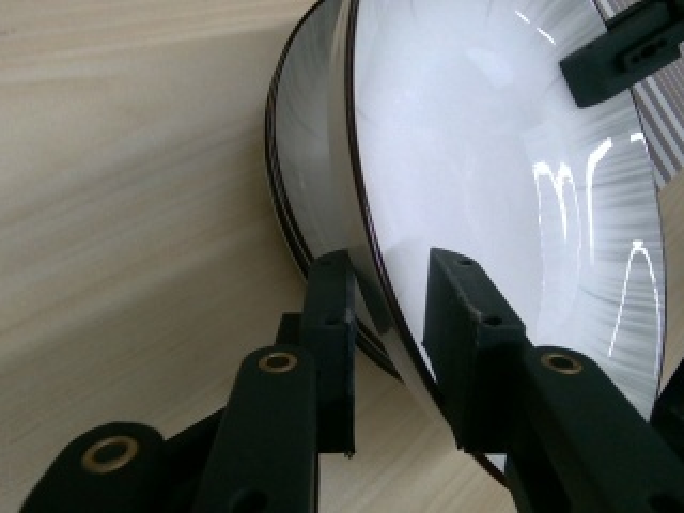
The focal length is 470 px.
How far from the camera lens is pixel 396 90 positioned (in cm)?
16.7

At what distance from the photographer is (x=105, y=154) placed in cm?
15.8

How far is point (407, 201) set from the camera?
0.529 ft

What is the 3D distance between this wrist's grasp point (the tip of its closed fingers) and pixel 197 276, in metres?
0.078

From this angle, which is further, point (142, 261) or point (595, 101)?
point (595, 101)

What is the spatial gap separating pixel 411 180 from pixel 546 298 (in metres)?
0.082

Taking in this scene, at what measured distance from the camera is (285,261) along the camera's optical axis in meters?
0.177

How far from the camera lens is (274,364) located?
7.2cm

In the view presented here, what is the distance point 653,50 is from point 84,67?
0.218 meters

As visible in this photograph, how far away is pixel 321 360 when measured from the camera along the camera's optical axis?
7.6cm

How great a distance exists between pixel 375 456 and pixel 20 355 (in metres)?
0.120

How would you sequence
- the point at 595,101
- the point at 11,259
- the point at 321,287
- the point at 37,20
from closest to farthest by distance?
1. the point at 321,287
2. the point at 11,259
3. the point at 37,20
4. the point at 595,101

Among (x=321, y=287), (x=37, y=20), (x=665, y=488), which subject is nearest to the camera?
(x=665, y=488)

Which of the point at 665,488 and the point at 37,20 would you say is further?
the point at 37,20

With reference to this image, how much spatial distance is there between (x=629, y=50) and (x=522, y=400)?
0.602 ft

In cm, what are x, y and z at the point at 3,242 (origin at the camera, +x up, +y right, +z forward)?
(0.4, -10.0, 13.8)

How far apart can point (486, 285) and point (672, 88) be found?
39.6cm

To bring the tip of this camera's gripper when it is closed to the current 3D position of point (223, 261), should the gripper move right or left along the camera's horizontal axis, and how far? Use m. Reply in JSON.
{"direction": "left", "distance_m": 0.054}

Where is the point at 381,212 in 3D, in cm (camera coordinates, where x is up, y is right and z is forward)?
(1.4, 1.3, 14.7)

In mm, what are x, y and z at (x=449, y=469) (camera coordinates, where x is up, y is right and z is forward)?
(-85, 43, 184)

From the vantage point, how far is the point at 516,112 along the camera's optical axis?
198 millimetres

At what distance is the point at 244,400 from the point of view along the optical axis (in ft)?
0.203

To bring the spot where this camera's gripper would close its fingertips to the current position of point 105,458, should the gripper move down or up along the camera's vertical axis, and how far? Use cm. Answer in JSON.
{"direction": "down", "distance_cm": 1.7}

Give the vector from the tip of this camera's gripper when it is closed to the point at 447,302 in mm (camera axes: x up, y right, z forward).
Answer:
(-1, 8, -26)

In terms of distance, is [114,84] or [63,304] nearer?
[63,304]

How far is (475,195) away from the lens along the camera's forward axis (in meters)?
0.184

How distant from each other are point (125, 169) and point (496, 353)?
0.455 ft
